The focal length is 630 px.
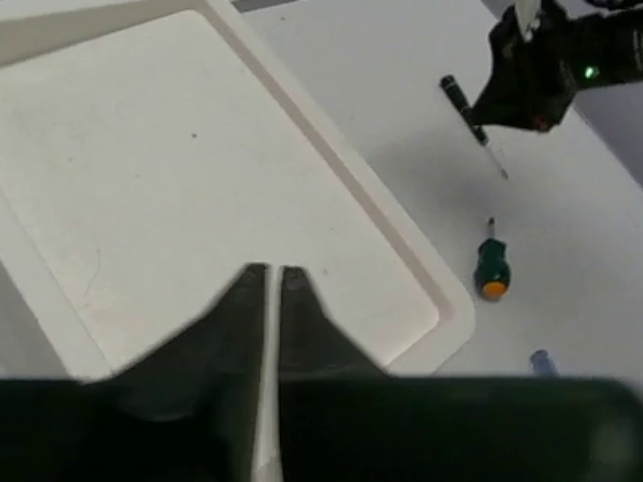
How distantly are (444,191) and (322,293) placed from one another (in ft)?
1.361

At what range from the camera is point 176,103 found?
1.126 ft

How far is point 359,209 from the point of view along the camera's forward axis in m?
0.354

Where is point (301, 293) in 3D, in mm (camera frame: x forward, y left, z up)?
(122, 4, -10)

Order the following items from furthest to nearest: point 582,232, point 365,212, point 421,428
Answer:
point 582,232 → point 365,212 → point 421,428

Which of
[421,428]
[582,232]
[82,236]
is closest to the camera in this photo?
[421,428]

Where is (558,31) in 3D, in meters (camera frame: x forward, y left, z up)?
(0.493, -0.186, 0.165)

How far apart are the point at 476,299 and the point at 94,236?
0.453 metres

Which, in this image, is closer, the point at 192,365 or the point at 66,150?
the point at 192,365

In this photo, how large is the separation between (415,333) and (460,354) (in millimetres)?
308

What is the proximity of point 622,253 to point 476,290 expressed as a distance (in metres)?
0.224

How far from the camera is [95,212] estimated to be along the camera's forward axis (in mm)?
298

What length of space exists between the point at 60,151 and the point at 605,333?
23.55 inches

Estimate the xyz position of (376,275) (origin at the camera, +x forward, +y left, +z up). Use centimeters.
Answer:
(33.8, -2.9, -1.8)

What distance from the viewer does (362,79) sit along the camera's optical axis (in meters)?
0.744

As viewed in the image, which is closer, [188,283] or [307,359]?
[307,359]

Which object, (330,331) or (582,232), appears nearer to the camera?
(330,331)

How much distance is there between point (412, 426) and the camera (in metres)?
0.034

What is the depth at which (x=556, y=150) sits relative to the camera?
803 mm

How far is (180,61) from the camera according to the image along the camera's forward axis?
357 millimetres

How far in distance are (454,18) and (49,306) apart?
759mm

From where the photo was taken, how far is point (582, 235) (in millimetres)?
749

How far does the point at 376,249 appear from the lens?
1.136ft
